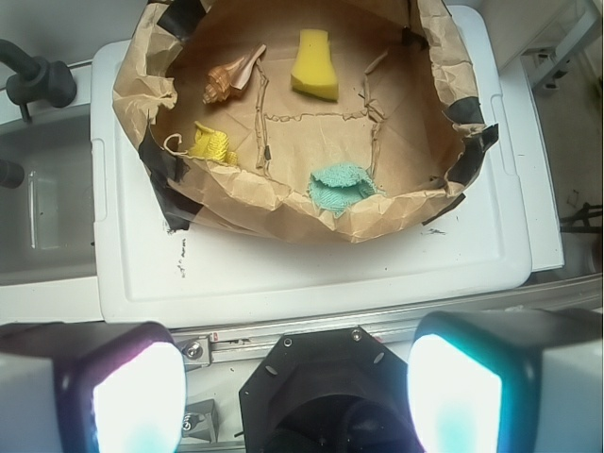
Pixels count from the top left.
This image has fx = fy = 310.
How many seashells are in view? There is one seashell.
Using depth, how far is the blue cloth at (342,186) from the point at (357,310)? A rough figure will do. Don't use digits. twelve centimetres
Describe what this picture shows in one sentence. A wrist or gripper camera looks down at an open crumpled brown paper container with black tape on its edges, holding a shell, a yellow sponge-like block, a bundle of yellow string and a teal cloth, with two glowing gripper fingers at the bottom.
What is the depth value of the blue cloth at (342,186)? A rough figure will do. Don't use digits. twenty-eight centimetres
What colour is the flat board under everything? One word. White
